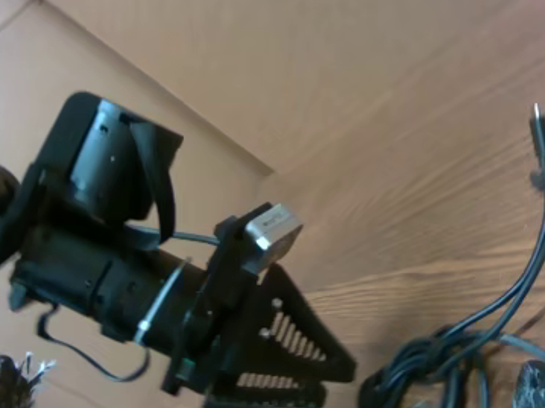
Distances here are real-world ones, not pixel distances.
* **est. distance pixel (477, 129) to pixel (372, 70):** 33.2 centimetres
* **distance from camera to pixel (372, 70):** 77.3 centimetres
* **straight-line distance pixel (527, 94) to pixel (369, 240):** 20.8 centimetres
* **viewer distance to pixel (345, 393):** 40.8 centimetres
